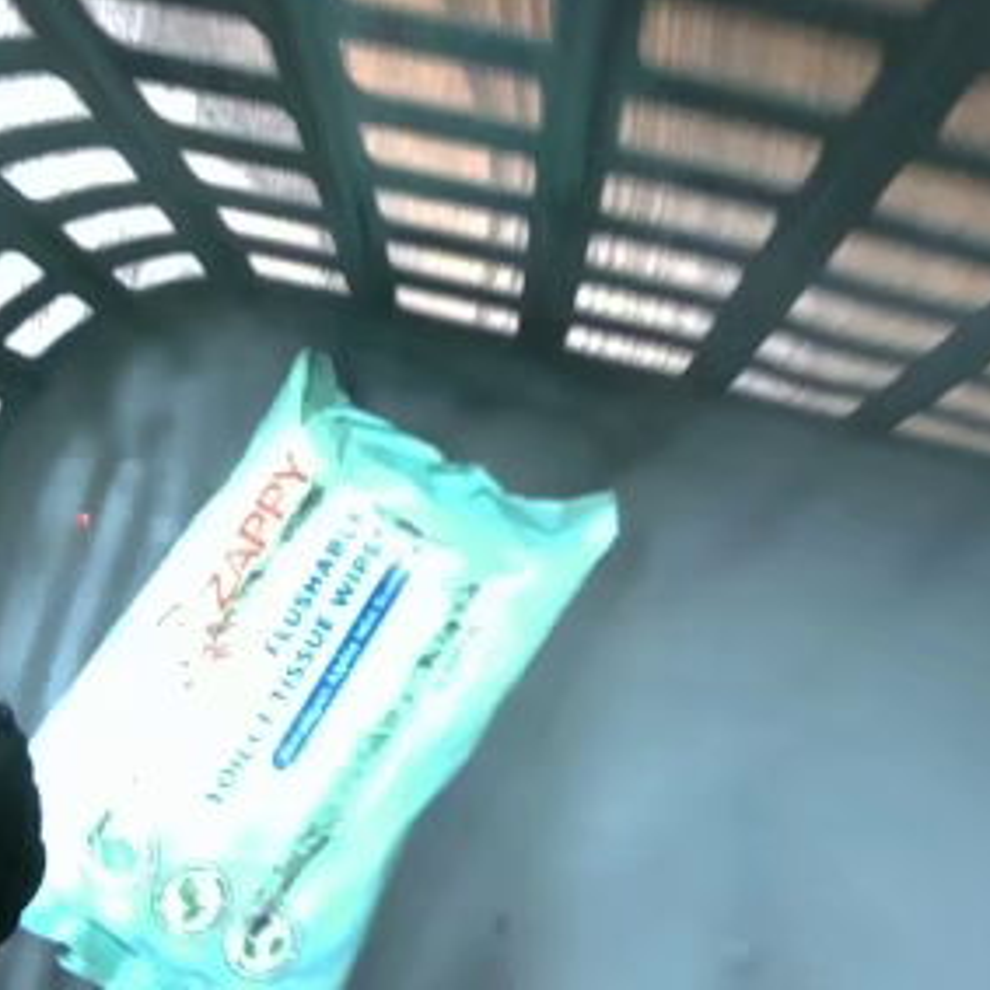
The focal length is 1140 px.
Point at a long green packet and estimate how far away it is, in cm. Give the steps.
Location: (267, 725)
Edge pixels: (134, 606), (436, 790)
Size in the image = √((436 − 134)² + (790 − 606)²) = 354 px
Actual size ≈ 6.8 cm
Depth = focal length × actual size / size in the image = 1140 × 6.8 / 354 = 21.9 cm
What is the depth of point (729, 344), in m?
0.216
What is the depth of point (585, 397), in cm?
25.4
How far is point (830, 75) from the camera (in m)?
0.125
